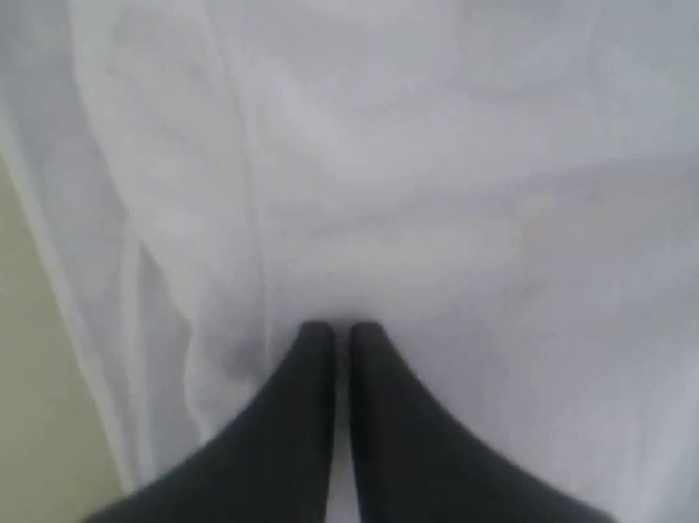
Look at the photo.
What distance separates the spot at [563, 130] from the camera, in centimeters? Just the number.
14.4
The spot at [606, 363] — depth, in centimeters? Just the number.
15.4
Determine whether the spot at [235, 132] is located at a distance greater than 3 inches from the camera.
Yes.
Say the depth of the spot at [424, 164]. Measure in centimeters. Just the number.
13.9
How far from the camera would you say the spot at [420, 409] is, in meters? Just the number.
0.094
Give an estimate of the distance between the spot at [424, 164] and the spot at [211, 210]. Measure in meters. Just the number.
0.048
